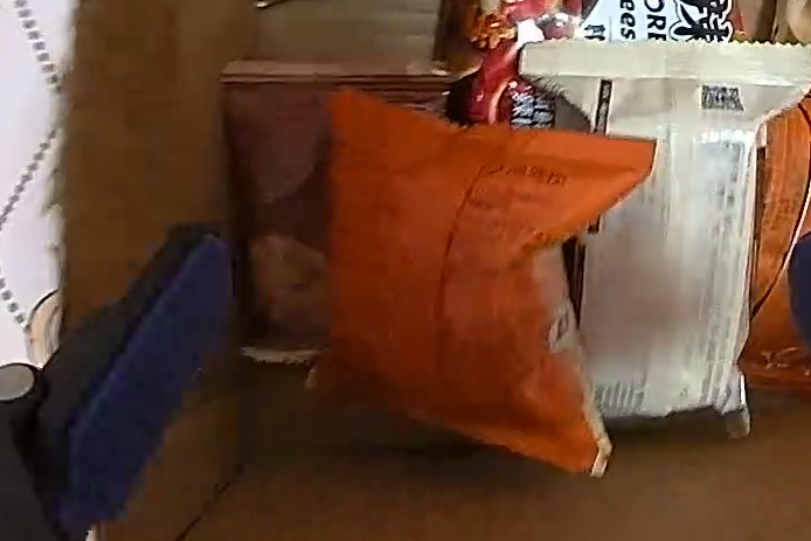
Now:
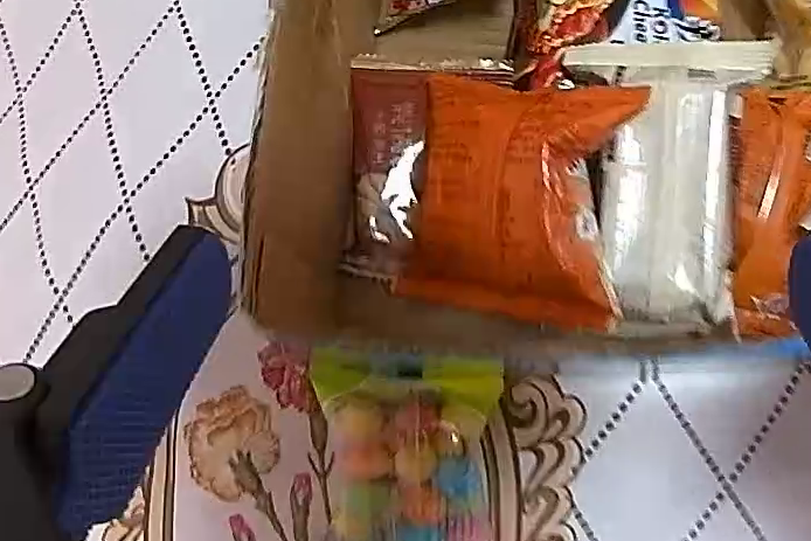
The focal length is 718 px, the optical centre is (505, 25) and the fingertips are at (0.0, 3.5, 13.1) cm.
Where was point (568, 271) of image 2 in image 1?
[537, 403]
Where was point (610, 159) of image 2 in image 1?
[592, 230]
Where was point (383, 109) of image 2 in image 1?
[270, 139]
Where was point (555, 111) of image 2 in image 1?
[507, 161]
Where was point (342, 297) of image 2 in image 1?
[244, 405]
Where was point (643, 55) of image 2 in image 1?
[635, 60]
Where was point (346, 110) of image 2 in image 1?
[217, 146]
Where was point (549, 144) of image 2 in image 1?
[501, 212]
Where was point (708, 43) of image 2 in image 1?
[724, 36]
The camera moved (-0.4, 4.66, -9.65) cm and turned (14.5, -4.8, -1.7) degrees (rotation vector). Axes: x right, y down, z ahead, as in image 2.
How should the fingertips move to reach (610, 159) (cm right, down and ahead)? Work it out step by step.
Match in image 1: (592, 230)
Lens distortion: small
Without the rotation = (592, 230) rotated by (-14.5, 4.8, 1.7) degrees = (658, 456)
Shift in y = 456 − 159 = 297 px
Pixels from centre = 456 − 25 = 431 px
Depth = (focal length × move down − pixels from centre × move ahead) ÷ shift = (718 × 4.66 − 431 × (-9.65)) ÷ 297 = (3345.88 − (-4159.15)) ÷ 297 = 7505.03 ÷ 297 = 25.3 cm
Right of the camera = (x − centre x) × depth ÷ focal length = (610 − 505) × 25.3 ÷ 718 = 3.7 cm
Down from the camera = (y − centre y) × depth ÷ focal length = (159 − 25) × 25.3 ÷ 718 = 4.7 cm
Offset = (right, down, depth) − fingertips = (3.7, 4.7, 25.3) − (0.0, 3.5, 13.1) = (3.7, 1.2, 12.2) cm
If I closed now, would that point be between the fingertips? no
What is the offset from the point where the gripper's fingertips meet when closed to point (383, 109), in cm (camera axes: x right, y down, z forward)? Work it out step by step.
Match in image 1: (270, 139)
Lens distortion: small
Without the rotation = (270, 139) rotated by (-14.5, 4.8, 1.7) degrees = (314, 325)
Shift in y = 325 − 109 = 216 px
Pixels from centre = 325 − 25 = 300 px
Depth = (focal length × move down − pixels from centre × move ahead) ÷ shift = (718 × 4.66 − 300 × (-9.65)) ÷ 216 = (3345.88 − (-2895)) ÷ 216 = 6240.88 ÷ 216 = 28.9 cm
Right of the camera = (x − centre x) × depth ÷ focal length = (383 − 505) × 28.9 ÷ 718 = -4.9 cm
Down from the camera = (y − centre y) × depth ÷ focal length = (109 − 25) × 28.9 ÷ 718 = 3.4 cm
Offset = (right, down, depth) − fingertips = (-4.9, 3.4, 28.9) − (0.0, 3.5, 13.1) = (-4.9, -0.1, 15.8) cm
If I closed now, would that point be between the fingertips? no
